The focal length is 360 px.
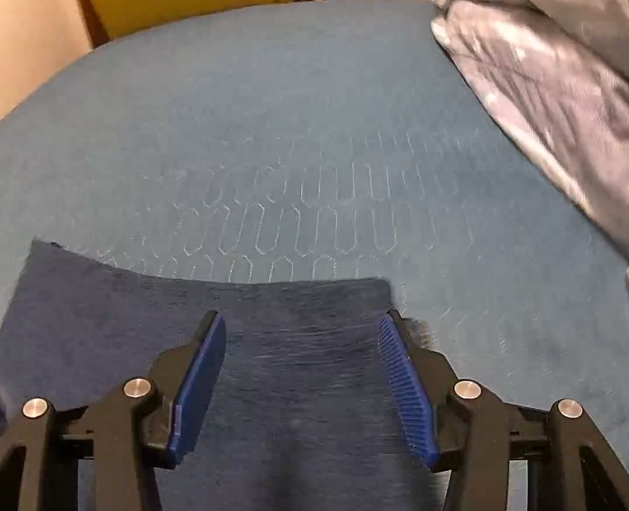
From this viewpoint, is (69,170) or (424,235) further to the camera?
(69,170)

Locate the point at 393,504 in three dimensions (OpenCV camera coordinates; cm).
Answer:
(3.6, 11.4, 13.4)

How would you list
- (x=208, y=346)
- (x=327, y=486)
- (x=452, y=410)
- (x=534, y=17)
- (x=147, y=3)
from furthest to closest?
1. (x=147, y=3)
2. (x=534, y=17)
3. (x=327, y=486)
4. (x=208, y=346)
5. (x=452, y=410)

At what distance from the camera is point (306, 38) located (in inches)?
29.37

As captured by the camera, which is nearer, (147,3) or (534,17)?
(534,17)

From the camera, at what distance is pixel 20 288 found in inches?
9.67

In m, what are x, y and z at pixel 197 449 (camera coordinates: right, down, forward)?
(-0.060, 0.103, 0.164)

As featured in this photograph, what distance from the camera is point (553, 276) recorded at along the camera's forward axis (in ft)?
0.865

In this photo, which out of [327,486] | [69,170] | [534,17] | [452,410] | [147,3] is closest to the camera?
[452,410]

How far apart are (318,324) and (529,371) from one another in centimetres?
15.9

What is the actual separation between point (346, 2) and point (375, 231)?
1179mm

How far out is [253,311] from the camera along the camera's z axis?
8.06 inches

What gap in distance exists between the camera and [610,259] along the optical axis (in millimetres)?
265

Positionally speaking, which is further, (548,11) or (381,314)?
(548,11)

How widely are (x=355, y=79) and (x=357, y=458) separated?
554 mm

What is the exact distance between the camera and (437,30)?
2.197 feet

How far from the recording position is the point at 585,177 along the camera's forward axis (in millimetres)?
288

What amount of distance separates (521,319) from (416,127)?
0.284 metres

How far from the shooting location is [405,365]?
8.9 centimetres

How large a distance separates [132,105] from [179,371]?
66.6 centimetres

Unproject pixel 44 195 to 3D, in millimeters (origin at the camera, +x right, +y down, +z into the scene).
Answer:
(-392, -80, 414)

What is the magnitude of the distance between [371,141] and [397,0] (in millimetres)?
1047

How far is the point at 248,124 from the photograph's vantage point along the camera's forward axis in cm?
46.6
